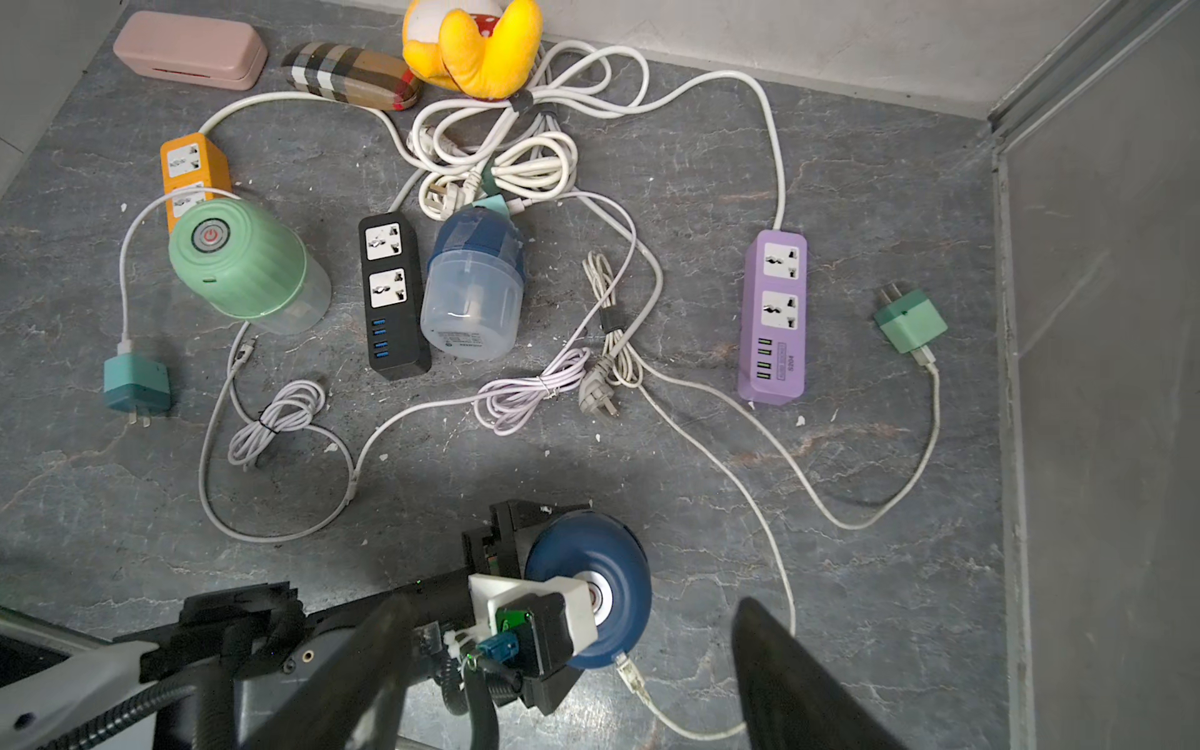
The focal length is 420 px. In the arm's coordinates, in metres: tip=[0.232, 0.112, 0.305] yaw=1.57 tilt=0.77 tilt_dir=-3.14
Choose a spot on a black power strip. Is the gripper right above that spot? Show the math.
Black power strip: at (394, 290)
Spot straight below the gripper: (582, 542)
Error right in the picture: about -0.184 m
Error up in the picture: about 0.216 m
Picture right, in the arm's axes = (cos(yaw), sin(yaw)) = (cos(1.57), sin(1.57)) = (0.001, 1.000)
Picture up, in the arm's axes = (-sin(yaw), cos(yaw)) = (-1.000, 0.001)
Move = error right * picture right + error up * picture up = -0.184 * (0.001, 1.000) + 0.216 * (-1.000, 0.001) = (-0.216, -0.184) m
Goal = tip + move = (0.232, 0.112) + (-0.216, -0.184) = (0.016, -0.072) m
Length of the move = sqrt((-0.216)^2 + (-0.184)^2) = 0.284 m
Lined up (within 0.02 m)? 0.284 >= 0.02, so no
